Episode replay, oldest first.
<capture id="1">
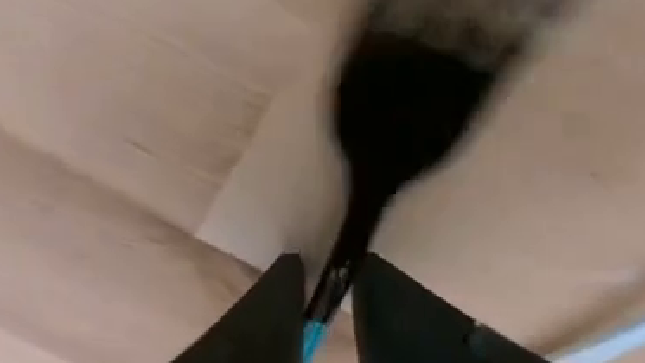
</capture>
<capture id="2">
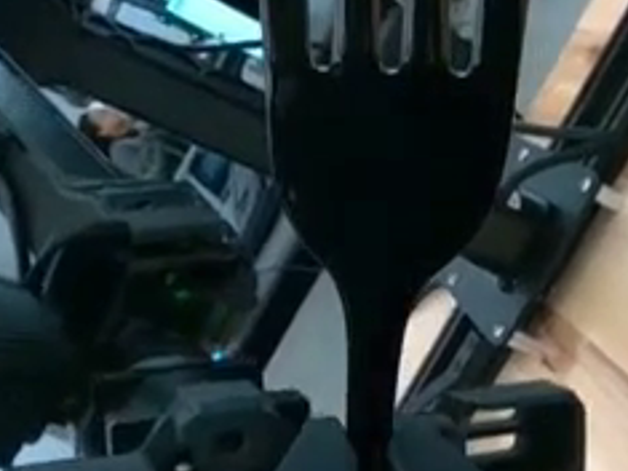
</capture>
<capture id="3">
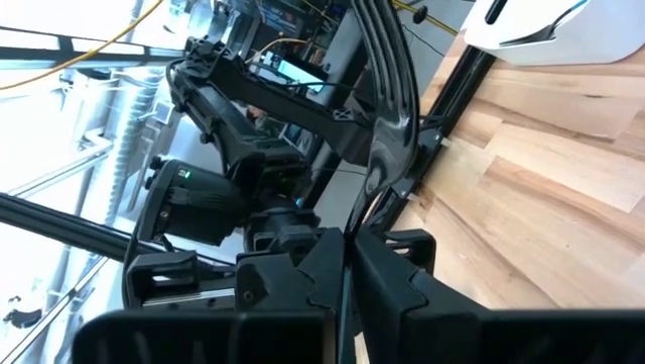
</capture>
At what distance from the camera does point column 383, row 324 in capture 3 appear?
7.4 cm

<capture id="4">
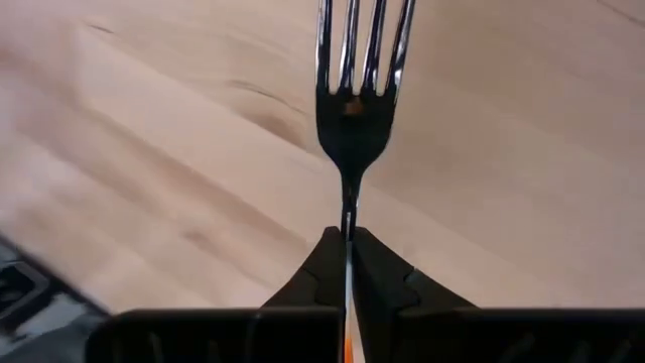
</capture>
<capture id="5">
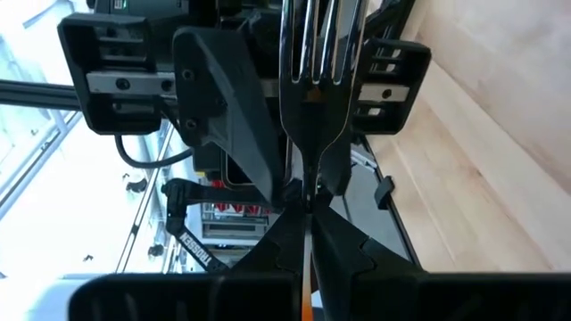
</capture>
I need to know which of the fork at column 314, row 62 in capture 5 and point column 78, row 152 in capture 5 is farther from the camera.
point column 78, row 152 in capture 5

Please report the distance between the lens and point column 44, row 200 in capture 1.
9.8 cm

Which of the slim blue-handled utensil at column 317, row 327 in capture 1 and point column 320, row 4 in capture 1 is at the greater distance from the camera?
the slim blue-handled utensil at column 317, row 327 in capture 1

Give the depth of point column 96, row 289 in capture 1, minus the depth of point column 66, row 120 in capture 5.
-271.4 cm

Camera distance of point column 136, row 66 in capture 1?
8.6 cm

